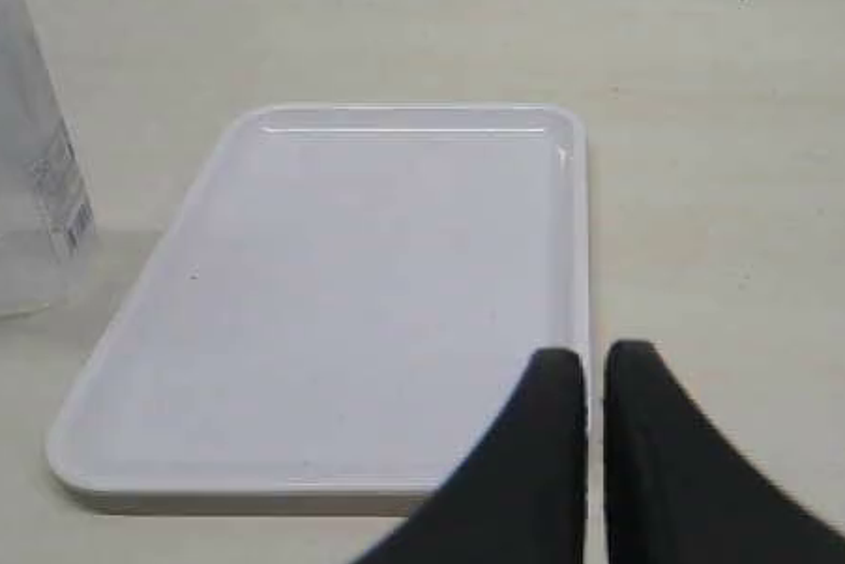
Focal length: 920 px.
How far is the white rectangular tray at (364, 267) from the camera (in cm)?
37.2
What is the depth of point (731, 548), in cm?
6.9
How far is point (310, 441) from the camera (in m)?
0.33
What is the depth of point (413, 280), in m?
0.40
